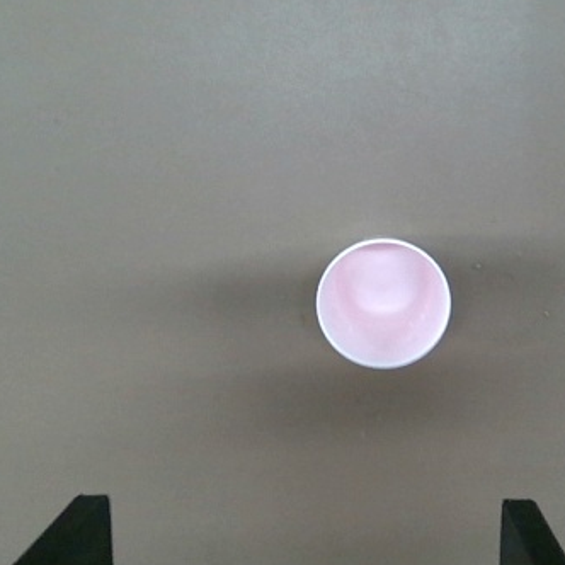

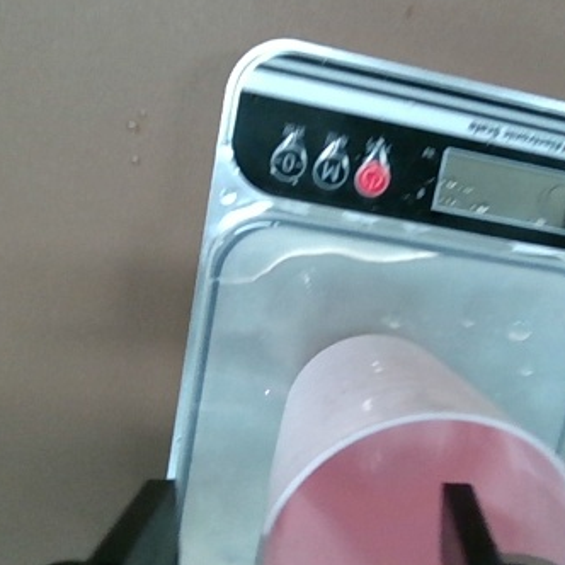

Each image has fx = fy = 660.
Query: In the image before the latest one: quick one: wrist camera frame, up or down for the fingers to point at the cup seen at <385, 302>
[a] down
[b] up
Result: b
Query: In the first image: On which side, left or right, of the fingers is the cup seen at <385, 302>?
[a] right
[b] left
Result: a
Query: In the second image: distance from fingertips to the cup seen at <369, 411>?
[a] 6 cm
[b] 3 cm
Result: b
